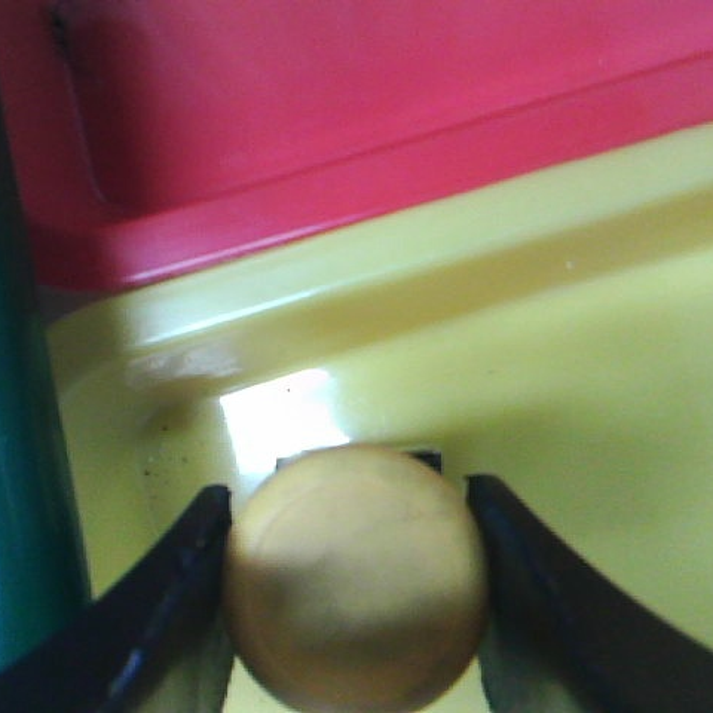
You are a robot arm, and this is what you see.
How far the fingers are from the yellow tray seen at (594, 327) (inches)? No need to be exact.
4 inches in a straight line.
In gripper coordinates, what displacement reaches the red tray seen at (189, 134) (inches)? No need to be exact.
It's 2 inches left, 2 inches up and 4 inches forward.
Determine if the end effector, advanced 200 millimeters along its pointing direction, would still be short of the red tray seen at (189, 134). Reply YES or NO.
NO
